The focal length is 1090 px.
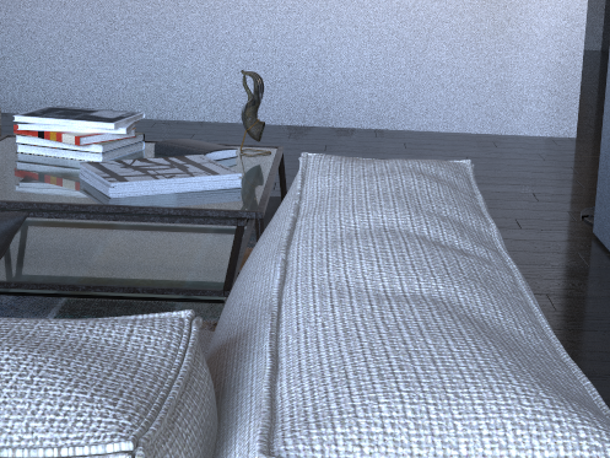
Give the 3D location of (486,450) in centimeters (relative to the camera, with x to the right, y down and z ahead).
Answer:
(11, 14, 68)

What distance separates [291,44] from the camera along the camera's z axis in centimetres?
575

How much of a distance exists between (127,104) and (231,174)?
139 inches

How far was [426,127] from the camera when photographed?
584cm

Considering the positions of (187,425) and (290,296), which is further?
(290,296)

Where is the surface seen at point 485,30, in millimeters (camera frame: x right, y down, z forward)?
(959, -1056, 5695)

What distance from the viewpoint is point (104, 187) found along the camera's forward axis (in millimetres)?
2360

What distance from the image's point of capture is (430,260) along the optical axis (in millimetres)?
1049

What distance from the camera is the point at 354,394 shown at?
726 mm

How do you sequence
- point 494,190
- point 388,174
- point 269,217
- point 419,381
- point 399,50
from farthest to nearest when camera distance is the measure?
point 399,50
point 494,190
point 269,217
point 388,174
point 419,381

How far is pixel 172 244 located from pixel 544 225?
1651mm

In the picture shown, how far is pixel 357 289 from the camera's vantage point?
972 millimetres

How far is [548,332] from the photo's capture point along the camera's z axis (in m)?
0.94

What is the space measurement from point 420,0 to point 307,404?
514cm

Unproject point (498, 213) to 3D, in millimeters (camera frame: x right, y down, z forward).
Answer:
(732, -60, 4071)

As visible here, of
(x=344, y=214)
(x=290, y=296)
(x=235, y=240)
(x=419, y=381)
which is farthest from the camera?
(x=235, y=240)

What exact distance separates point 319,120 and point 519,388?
203 inches

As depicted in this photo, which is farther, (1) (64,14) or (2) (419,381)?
(1) (64,14)

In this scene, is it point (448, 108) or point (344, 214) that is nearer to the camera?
point (344, 214)

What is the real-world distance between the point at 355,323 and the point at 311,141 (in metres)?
4.55

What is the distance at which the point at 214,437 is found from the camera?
0.83 meters

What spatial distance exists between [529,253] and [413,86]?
7.89ft

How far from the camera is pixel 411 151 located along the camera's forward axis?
5238 millimetres
